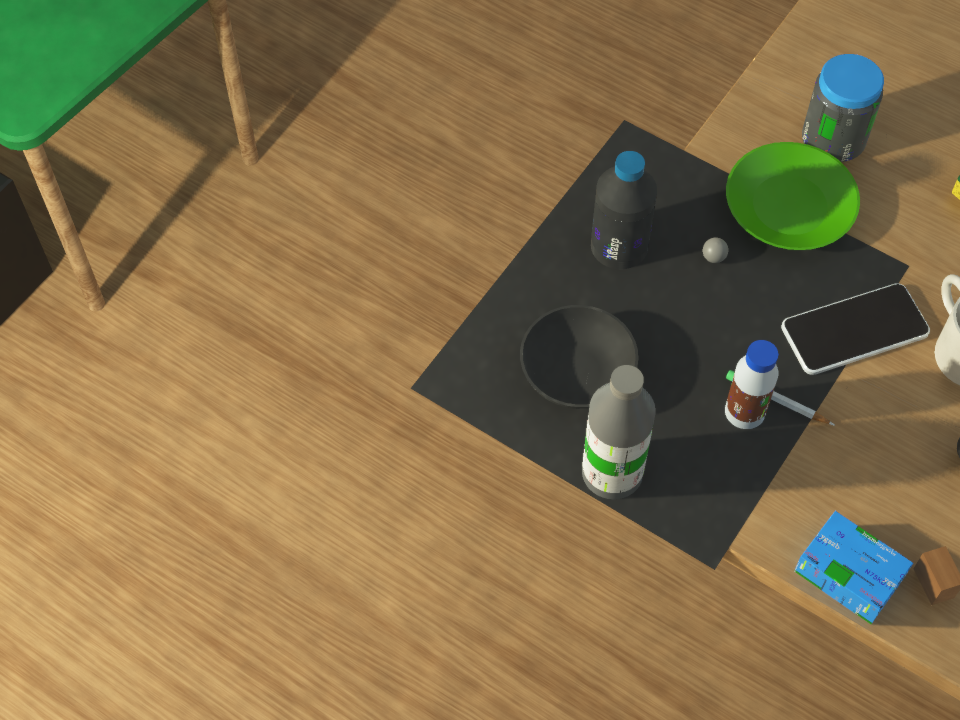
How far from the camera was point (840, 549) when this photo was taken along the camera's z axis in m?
1.499

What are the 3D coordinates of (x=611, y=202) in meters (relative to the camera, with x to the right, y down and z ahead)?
(0.137, -0.164, 1.616)

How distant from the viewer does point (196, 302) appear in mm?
2569

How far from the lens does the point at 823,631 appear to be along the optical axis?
2278mm

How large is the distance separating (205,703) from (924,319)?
1.169 m

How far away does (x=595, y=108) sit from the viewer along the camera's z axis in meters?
2.772

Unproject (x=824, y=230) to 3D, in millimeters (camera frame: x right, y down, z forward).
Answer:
(383, -144, 1721)

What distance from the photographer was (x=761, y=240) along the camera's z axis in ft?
5.575

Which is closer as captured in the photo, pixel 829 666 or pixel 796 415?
pixel 796 415

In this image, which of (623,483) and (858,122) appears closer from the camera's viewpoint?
(623,483)

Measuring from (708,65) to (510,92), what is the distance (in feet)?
1.202

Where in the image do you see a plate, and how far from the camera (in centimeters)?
(793, 195), 175.2 centimeters

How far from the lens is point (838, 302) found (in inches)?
65.94

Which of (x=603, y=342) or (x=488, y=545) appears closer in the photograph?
(x=603, y=342)

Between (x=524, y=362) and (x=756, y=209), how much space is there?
1.118ft

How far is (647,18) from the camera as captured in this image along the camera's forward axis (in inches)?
113.35

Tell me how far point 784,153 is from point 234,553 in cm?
106.2

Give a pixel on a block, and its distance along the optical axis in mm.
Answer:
(938,575), 1484 mm

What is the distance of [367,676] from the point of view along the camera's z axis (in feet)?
7.369
